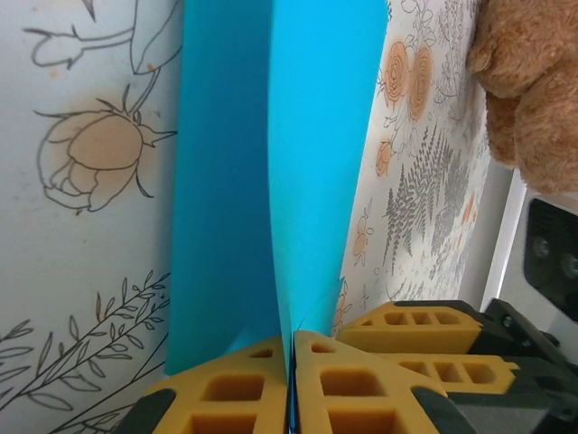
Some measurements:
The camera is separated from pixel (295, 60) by 3.4 inches.
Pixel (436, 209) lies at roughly 12.2 inches from the camera.
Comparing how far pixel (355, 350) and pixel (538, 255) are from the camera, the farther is pixel (538, 255).
